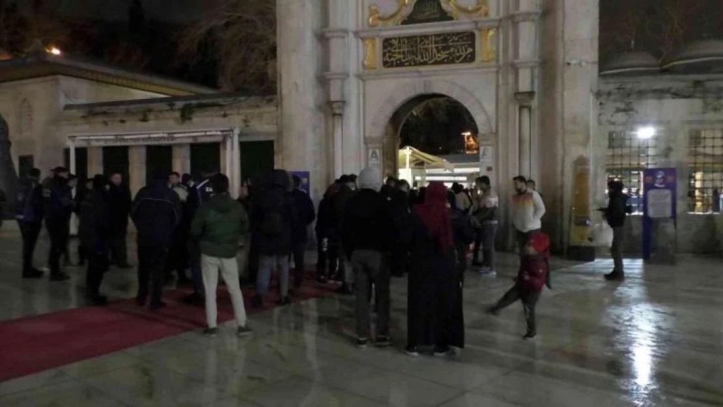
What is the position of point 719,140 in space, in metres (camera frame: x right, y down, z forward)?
(7.06, -1.23, 13.32)

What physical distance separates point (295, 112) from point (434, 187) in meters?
9.11

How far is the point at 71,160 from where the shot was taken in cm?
1633

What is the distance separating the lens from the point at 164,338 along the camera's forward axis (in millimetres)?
6660

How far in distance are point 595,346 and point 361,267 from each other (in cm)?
234

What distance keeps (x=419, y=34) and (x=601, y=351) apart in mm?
9498

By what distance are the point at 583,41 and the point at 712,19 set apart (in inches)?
654

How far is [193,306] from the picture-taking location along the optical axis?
27.0 ft

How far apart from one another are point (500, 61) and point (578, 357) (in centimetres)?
880

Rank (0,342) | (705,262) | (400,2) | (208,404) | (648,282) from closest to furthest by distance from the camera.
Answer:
(208,404) < (0,342) < (648,282) < (705,262) < (400,2)

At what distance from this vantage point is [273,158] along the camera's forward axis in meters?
15.2

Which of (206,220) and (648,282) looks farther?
(648,282)

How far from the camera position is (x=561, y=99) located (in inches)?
511

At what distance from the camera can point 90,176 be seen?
17391 millimetres

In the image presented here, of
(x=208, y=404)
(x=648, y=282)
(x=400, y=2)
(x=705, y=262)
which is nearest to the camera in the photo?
(x=208, y=404)

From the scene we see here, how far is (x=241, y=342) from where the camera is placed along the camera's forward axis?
21.5 feet

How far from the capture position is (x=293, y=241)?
887 cm

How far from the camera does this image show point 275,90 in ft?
63.0

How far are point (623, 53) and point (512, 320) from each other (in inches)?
454

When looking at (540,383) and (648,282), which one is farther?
(648,282)

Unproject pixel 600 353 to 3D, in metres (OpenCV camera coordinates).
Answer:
(2.17, 1.36, 6.14)

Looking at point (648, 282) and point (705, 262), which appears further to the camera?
point (705, 262)

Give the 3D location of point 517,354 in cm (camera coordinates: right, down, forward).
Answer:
(140, 136, 608)
